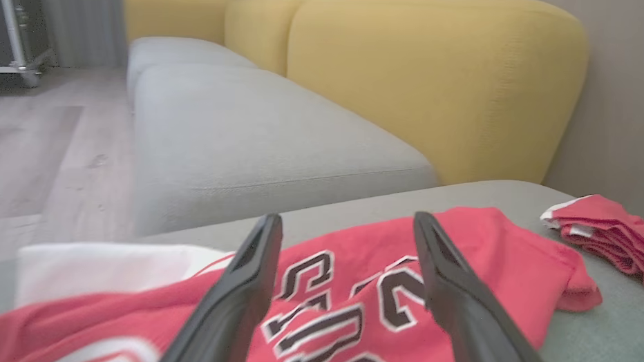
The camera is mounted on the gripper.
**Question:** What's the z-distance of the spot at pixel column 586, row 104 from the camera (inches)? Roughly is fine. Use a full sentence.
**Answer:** The spot at pixel column 586, row 104 sits 29 in from the camera.

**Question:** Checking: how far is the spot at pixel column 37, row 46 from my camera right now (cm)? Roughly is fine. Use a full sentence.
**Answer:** The estimated depth of the spot at pixel column 37, row 46 from the camera is 221 cm.

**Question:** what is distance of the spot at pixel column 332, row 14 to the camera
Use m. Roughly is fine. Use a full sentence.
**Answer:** The distance from the camera to the spot at pixel column 332, row 14 is 1.18 m.

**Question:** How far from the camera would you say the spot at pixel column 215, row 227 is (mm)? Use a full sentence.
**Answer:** The camera sees the spot at pixel column 215, row 227 at a depth of 354 mm.

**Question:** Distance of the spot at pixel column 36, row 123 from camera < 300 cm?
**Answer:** yes

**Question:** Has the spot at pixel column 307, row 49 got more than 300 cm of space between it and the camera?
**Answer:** no

